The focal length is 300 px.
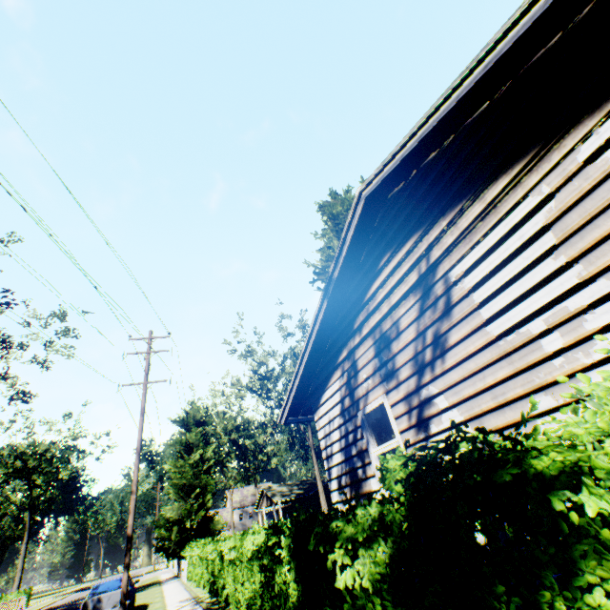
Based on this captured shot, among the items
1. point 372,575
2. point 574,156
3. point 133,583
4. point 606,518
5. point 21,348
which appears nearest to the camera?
point 606,518

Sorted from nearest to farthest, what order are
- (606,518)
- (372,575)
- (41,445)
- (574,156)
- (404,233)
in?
(606,518) < (372,575) < (574,156) < (404,233) < (41,445)

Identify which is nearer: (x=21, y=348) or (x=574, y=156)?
(x=574, y=156)

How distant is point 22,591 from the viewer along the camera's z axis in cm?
3662

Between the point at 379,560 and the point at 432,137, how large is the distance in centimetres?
524

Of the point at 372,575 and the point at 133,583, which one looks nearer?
the point at 372,575

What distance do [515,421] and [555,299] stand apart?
4.71 feet

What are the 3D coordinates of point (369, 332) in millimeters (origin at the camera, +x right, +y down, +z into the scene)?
(1293, 546, 6129)

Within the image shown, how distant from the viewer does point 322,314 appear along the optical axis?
22.7 feet

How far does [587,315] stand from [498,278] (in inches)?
38.6

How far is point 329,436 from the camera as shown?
738cm

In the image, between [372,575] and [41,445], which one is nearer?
[372,575]

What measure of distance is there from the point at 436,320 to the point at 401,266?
1.22 meters

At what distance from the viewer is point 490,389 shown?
3.77m

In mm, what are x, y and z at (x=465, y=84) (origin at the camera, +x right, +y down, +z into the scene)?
(1965, -2700, 3732)

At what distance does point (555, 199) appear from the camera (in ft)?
10.6

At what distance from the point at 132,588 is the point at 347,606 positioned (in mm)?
16712

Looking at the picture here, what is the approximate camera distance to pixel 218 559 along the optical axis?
11.3 m

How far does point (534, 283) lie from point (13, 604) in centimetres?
5587

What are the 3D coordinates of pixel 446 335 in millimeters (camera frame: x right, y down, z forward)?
(2048, 435, 4414)

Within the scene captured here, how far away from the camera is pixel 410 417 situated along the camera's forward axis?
4977mm

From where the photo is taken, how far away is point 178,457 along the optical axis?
3422cm

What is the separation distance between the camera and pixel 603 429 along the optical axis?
158 centimetres
